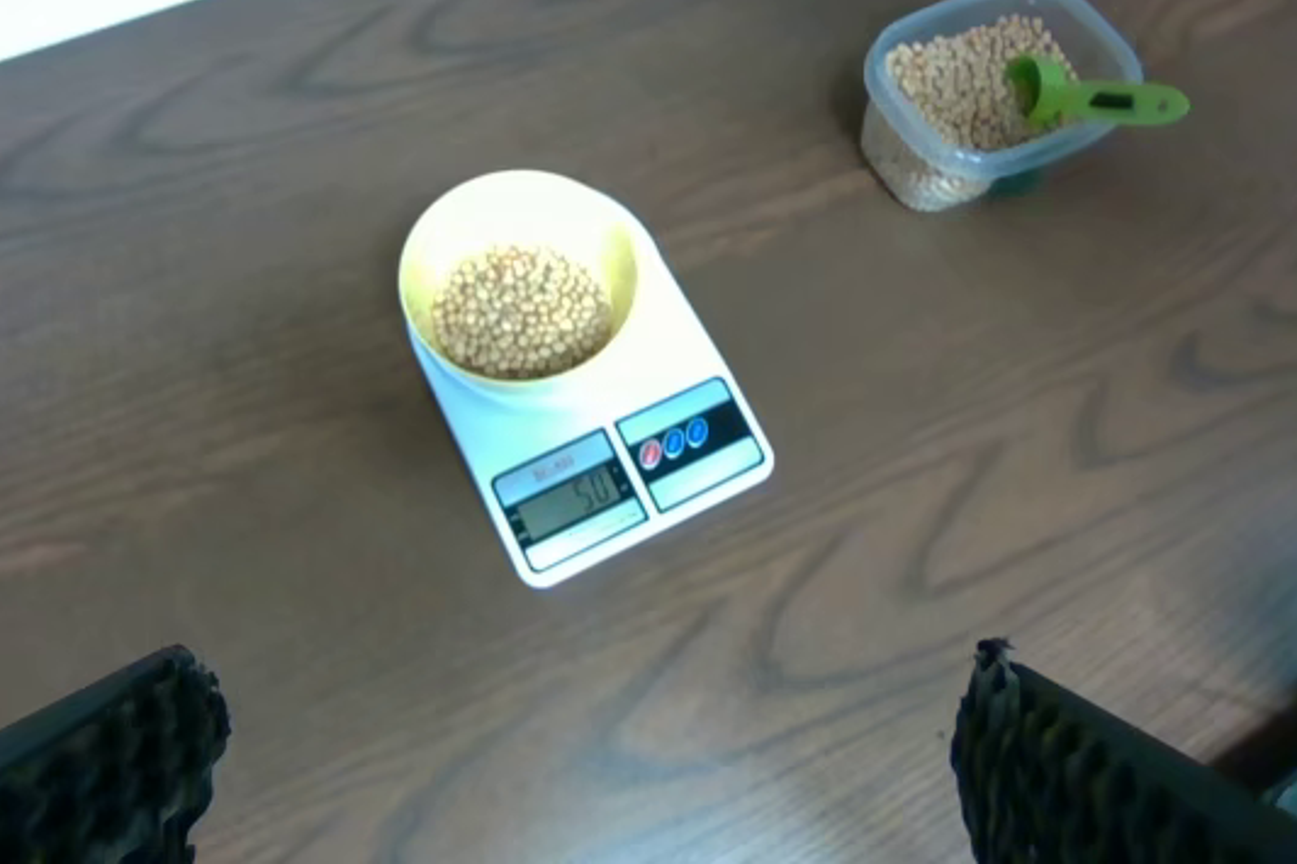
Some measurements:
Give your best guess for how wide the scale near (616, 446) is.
Approx. 150 millimetres.
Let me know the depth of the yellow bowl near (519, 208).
Approx. 416 millimetres.
